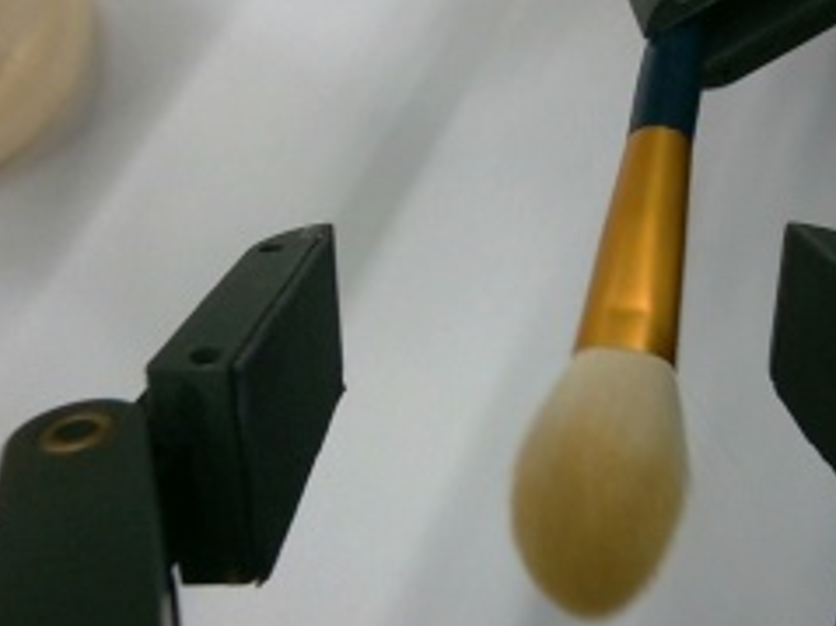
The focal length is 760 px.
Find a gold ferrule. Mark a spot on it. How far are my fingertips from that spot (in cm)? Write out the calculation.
Where the fingertips would meet: at (564, 274), depth: about 11.4 cm
Gold ferrule: at (631, 313), depth: about 12.9 cm
Forward = object depth - fingertip depth = 12.9 - 11.4 = 1.5 cm
Right of the fingertips: about 1.3 cm
Down from the fingertips: about 0.8 cm
Straight-line distance = sqrt(forward^2 + right^2 + down^2) = sqrt(1.5^2 + 1.3^2 + 0.8^2) = 2.1 cm
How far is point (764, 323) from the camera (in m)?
0.246
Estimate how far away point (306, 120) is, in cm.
24.8
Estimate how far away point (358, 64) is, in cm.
25.7
